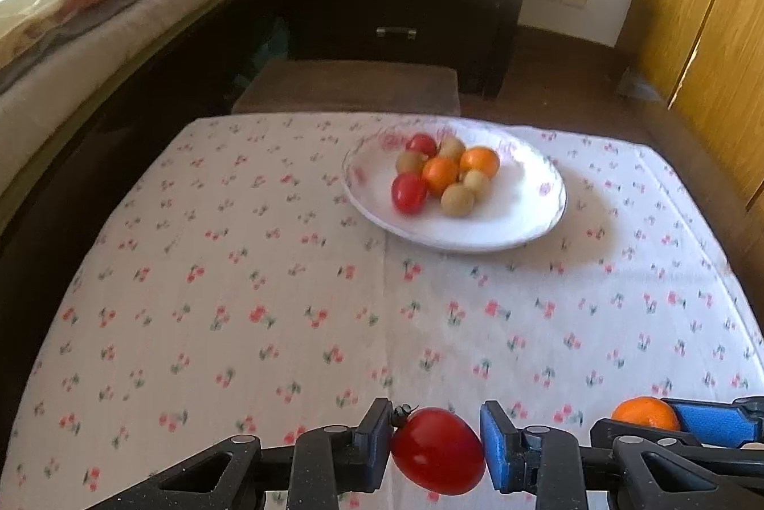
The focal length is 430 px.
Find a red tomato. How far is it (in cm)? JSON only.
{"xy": [436, 450], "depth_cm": 13.3}
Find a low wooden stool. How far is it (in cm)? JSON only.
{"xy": [287, 84], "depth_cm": 47.4}
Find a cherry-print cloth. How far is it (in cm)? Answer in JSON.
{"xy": [236, 298], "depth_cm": 27.3}
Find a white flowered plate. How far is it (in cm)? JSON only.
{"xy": [527, 203], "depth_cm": 36.1}
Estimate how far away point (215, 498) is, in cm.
6.6
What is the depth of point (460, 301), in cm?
30.1
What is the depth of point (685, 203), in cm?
41.4
